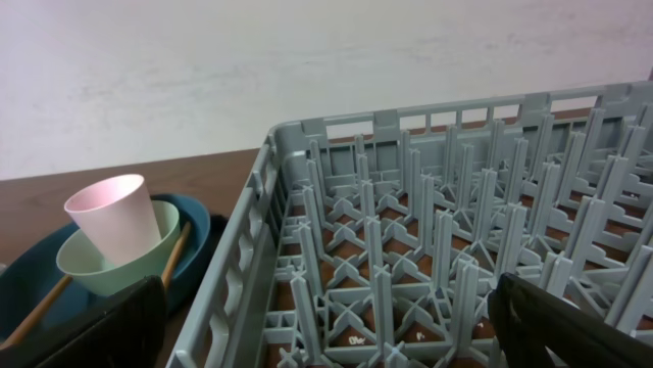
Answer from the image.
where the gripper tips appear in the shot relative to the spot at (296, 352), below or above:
Above.
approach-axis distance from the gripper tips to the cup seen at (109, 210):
20cm.
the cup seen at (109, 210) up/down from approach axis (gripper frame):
Down: 8cm.
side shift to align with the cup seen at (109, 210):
Left: 20cm.
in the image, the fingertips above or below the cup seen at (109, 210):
Below.
